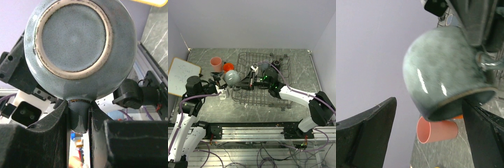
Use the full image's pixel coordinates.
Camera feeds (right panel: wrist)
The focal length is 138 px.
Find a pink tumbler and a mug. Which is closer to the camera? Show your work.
Pink tumbler: at (437, 129), depth ≈ 42.9 cm
Mug: at (444, 70), depth ≈ 12.1 cm
Depths: 12.1 < 42.9
Closer: mug
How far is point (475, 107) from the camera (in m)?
0.121
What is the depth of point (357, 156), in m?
0.073
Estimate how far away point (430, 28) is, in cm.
74.0
